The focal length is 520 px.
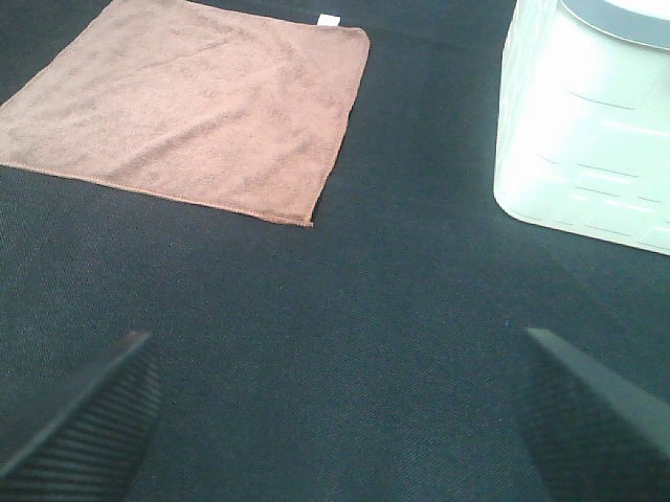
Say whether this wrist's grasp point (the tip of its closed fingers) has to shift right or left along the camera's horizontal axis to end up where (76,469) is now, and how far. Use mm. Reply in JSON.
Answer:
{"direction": "left", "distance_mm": 41}

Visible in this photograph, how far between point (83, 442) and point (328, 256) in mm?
356

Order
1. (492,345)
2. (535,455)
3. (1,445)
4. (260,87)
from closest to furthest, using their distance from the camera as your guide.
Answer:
(1,445) < (535,455) < (492,345) < (260,87)

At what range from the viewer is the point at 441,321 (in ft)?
1.339

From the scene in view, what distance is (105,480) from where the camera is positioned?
0.093 metres

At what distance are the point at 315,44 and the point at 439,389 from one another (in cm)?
44.3

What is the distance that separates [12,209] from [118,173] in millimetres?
90

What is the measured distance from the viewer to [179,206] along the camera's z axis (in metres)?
0.463

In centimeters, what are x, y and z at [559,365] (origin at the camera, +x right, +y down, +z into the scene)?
(4.2, 2.5, 9.9)

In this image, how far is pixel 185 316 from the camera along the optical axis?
1.296 ft

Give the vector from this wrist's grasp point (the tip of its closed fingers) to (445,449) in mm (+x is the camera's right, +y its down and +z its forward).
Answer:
(72, 111, 227)

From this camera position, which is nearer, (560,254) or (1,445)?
(1,445)

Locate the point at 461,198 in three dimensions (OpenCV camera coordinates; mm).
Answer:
(119, -33, 493)

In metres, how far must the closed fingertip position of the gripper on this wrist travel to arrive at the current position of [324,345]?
0.272

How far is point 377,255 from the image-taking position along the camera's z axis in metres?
0.444

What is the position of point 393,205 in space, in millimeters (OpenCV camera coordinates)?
(53, -25, 482)

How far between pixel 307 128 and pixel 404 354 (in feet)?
0.863

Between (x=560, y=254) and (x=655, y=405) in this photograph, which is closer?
(x=655, y=405)

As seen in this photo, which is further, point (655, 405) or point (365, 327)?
point (365, 327)

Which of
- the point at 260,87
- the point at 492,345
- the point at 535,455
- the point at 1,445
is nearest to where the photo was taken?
the point at 1,445

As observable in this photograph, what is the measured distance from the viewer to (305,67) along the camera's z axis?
0.607m

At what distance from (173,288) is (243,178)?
13.0cm

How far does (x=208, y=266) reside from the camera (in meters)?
0.425

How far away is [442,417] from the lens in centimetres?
36.0

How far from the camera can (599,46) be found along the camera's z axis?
1.093 ft

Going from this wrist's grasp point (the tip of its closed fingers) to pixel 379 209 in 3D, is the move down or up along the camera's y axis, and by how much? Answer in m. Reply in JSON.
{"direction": "up", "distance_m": 0.053}

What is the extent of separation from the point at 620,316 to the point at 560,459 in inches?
14.64
